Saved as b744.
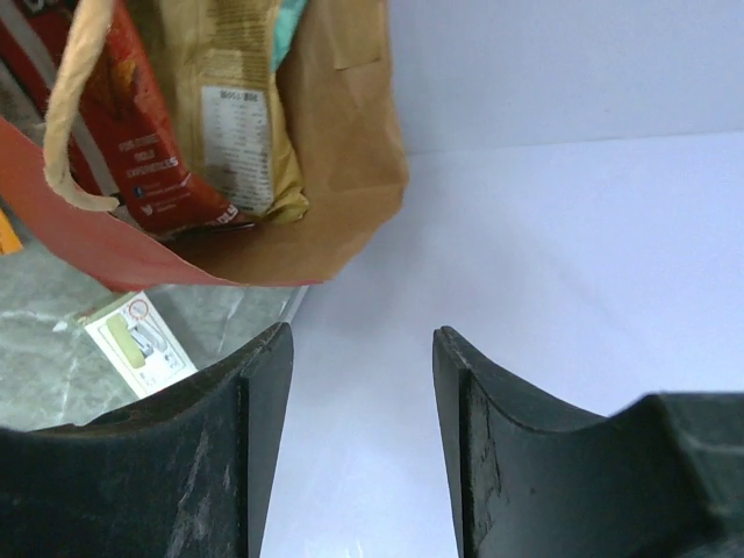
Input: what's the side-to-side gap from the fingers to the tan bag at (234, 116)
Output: left: 104 millimetres
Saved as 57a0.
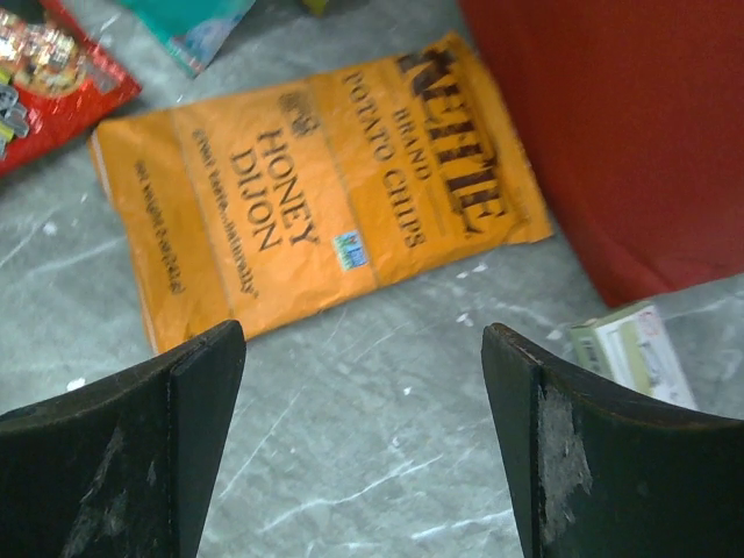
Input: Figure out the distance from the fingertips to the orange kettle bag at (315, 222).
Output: 174 millimetres
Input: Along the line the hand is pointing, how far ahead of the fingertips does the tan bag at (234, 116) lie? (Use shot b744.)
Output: 217 millimetres
